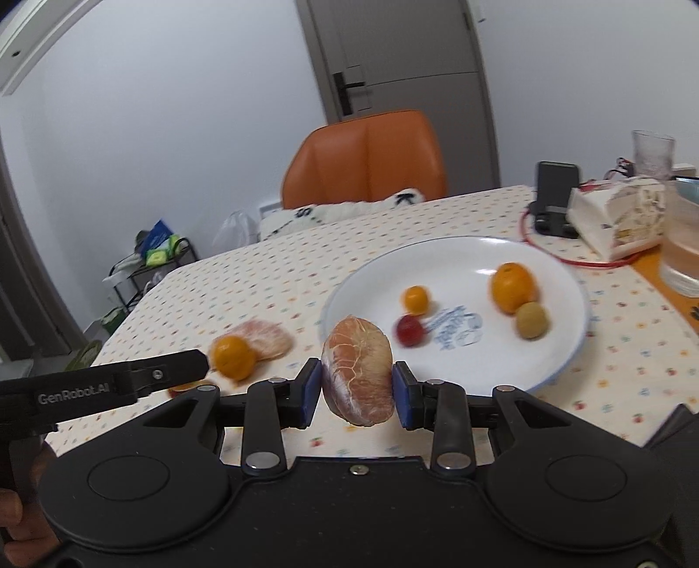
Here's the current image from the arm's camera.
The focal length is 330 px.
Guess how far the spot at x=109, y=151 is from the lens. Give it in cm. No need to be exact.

Its depth is about 146 centimetres.

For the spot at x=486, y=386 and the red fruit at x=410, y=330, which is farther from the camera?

The red fruit at x=410, y=330 is deeper.

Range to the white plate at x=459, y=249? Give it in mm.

The depth is 306 millimetres.

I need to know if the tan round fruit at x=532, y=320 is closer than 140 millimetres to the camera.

No

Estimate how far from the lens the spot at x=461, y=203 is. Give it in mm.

It's about 497 millimetres away.

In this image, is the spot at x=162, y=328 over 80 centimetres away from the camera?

No

